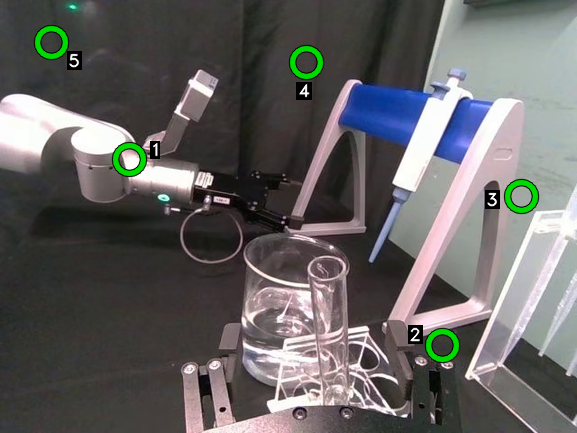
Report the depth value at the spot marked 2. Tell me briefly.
Roughly 415 mm from the viewpoint.

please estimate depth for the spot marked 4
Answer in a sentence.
It's about 874 mm away.

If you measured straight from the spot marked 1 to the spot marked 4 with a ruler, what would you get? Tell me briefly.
Around 587 mm, point to point.

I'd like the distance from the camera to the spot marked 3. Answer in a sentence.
The depth is 735 mm.

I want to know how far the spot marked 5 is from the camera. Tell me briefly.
About 708 mm.

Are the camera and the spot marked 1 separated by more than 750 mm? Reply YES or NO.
NO

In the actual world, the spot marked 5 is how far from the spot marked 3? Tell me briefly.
About 1014 mm.

